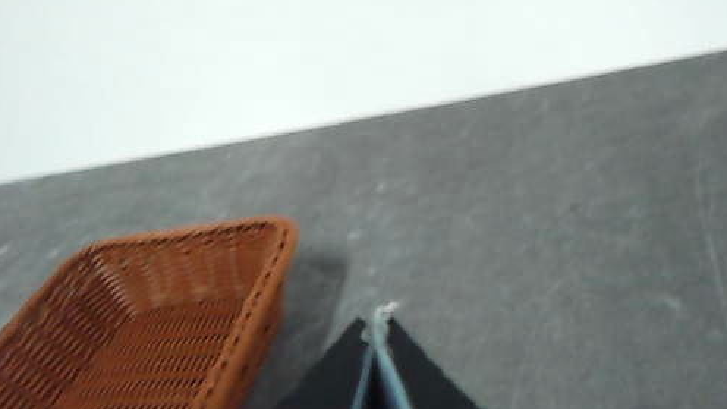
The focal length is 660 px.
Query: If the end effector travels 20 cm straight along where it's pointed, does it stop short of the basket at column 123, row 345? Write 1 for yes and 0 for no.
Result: 1
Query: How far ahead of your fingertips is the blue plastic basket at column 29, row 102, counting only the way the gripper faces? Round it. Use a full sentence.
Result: I can't see the blue plastic basket here.
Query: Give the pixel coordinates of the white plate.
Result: I can't find the white plate in this picture.
